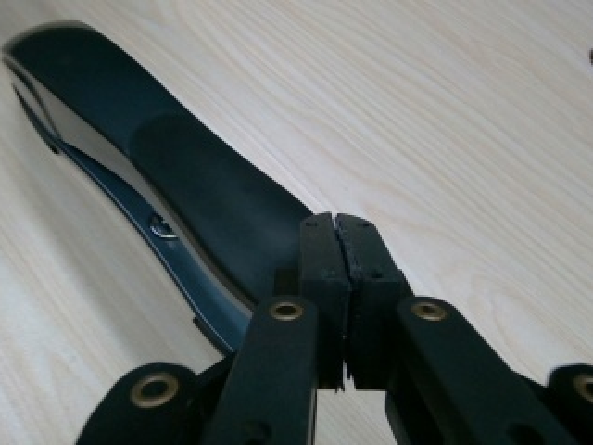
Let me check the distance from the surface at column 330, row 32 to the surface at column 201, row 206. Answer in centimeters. ~24.2 cm
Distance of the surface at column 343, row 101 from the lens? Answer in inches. ~11.0 in
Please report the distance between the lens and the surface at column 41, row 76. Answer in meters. ~0.171 m
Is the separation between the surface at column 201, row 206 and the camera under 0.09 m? no
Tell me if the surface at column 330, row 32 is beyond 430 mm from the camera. no
